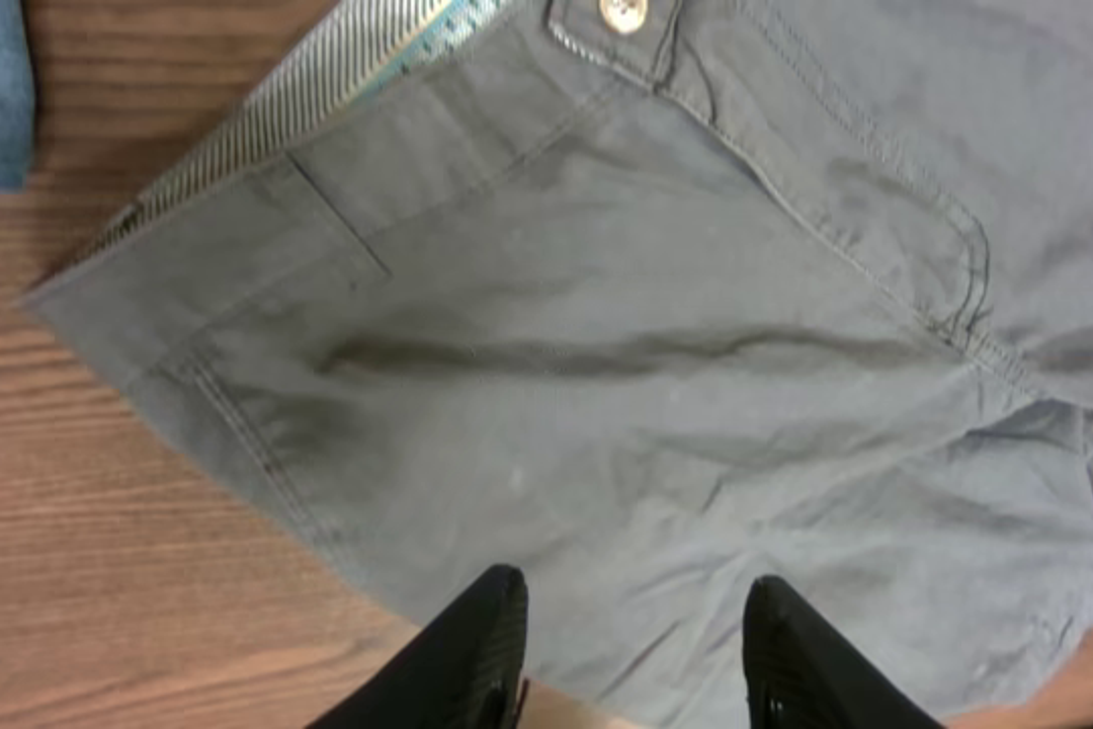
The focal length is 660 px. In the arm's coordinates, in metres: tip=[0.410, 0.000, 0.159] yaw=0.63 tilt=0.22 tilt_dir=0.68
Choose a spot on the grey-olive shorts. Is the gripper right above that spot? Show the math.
Grey-olive shorts: pixel (675, 314)
Where the gripper would land: (541, 266)
Gap right in the picture ~ 0.052 m
Gap up in the picture ~ -0.023 m
Picture right, in the arm's axes = (cos(yaw), sin(yaw)) = (cos(0.63), sin(0.63)) = (0.808, 0.589)
Picture up, in the arm's axes = (-sin(yaw), cos(yaw)) = (-0.589, 0.808)
Move = gap right * picture right + gap up * picture up = 0.052 * (0.808, 0.589) + (-0.023) * (-0.589, 0.808) = (0.056, 0.012) m
Target = tip + move = (0.410, 0.000) + (0.056, 0.012) = (0.466, 0.012) m
Distance to move = sqrt(0.056**2 + 0.012**2) = 0.057 m
Lined up (within 0.02 m)? 0.057 >= 0.02, so no
